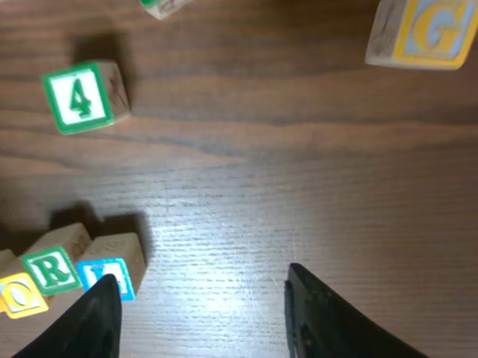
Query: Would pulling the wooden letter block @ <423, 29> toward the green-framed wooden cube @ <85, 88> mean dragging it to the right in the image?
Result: no
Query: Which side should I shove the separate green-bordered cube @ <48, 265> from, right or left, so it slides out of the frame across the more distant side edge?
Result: left
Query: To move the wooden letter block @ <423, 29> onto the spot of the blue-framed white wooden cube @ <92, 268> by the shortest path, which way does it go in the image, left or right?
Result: left
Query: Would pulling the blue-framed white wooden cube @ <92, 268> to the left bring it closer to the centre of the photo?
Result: no
